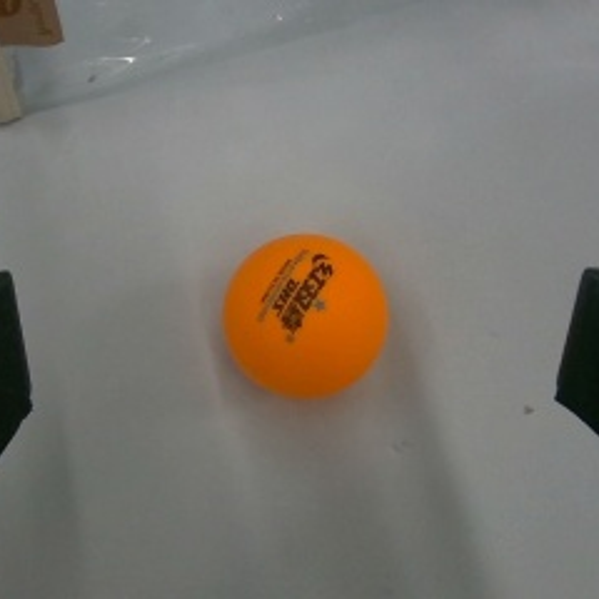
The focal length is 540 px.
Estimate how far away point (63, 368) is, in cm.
15.2
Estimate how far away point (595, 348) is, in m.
0.08
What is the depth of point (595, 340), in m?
0.08
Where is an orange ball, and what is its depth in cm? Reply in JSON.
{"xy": [303, 315], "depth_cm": 11.5}
